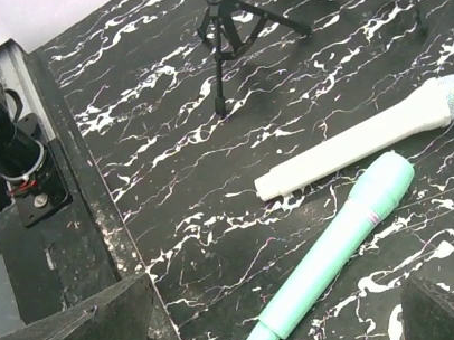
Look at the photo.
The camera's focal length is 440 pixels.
> Tell me the sideways distance I'd have to cover to line up with the white microphone near [441, 98]. [mm] Reply in plain English.
Measured sideways from the fingers, the position of the white microphone near [441, 98] is 158 millimetres to the right.
> Give the lateral move that would center the gripper on the tripod stand near [223, 3]. [mm] Reply in plain English.
Seen from the wrist camera, the tripod stand near [223, 3] is offset from the fingertips by 64 millimetres to the left.
> Tell me how much farther the gripper must advance to line up with the tripod stand near [223, 3]. [mm] Reply in plain English.
The fingertips would draw level with the tripod stand near [223, 3] after a forward move of 436 millimetres.
